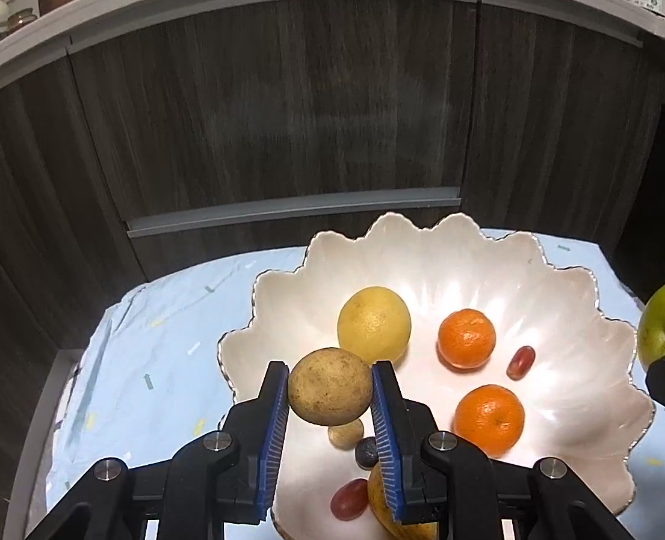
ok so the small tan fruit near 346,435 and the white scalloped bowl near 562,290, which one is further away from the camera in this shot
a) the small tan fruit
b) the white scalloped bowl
b)
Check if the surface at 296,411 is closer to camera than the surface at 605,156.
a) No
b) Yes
b)
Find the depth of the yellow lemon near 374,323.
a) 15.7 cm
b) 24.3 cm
b)
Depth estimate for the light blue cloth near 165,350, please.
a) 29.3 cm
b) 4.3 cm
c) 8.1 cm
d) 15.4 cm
a)
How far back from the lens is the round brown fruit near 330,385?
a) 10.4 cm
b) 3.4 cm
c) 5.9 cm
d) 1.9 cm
a)
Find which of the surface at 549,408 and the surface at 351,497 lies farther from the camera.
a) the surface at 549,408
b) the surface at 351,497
a)
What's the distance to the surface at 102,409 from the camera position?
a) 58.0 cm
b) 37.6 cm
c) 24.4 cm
c)
